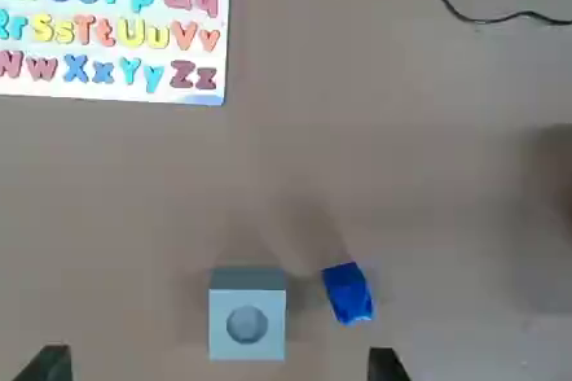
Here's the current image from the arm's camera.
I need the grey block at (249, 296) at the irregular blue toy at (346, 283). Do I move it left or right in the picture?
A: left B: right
B: right
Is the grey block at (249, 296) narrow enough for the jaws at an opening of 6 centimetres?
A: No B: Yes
A: No
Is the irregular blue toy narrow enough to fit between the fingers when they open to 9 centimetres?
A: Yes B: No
A: Yes
